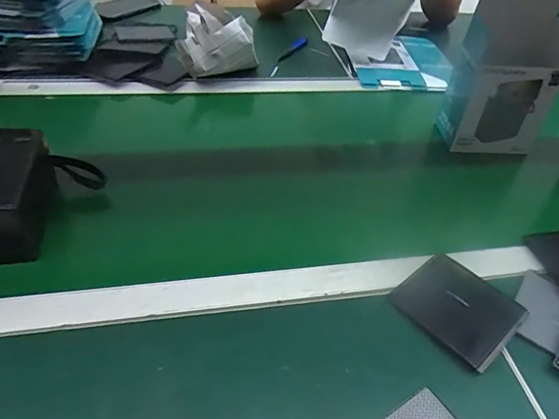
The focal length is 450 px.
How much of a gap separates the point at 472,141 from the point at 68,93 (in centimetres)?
64.2

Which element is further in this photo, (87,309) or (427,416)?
(87,309)

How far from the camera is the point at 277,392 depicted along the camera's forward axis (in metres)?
0.40

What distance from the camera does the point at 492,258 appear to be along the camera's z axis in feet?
1.72

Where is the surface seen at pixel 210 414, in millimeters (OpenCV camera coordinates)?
(-56, 171, 385)

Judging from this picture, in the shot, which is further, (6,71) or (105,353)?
(6,71)

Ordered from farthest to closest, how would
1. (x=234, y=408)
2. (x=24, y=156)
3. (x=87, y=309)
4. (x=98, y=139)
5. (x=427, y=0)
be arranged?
(x=427, y=0) > (x=98, y=139) > (x=24, y=156) > (x=87, y=309) > (x=234, y=408)

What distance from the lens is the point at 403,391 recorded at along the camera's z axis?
0.41 meters

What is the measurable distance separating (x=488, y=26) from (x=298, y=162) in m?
0.34

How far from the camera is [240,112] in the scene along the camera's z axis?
33.47 inches

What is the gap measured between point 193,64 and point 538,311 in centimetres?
61.6

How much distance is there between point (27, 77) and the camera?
0.74 meters

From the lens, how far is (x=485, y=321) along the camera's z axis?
44.7 cm

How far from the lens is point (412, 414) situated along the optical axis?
390 millimetres

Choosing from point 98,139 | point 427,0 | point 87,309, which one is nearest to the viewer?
point 87,309

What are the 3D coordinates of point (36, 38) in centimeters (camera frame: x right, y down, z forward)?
(-38.2, -26.9, 72.4)

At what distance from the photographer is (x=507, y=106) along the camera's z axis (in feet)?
2.10

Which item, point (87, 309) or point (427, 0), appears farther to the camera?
point (427, 0)

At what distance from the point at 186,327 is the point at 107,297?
8.4 centimetres

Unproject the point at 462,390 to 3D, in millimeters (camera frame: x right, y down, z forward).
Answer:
(170, 167, 410)

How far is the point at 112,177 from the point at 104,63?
279 millimetres

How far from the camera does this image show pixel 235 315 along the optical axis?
457 millimetres

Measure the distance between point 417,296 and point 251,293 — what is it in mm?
177
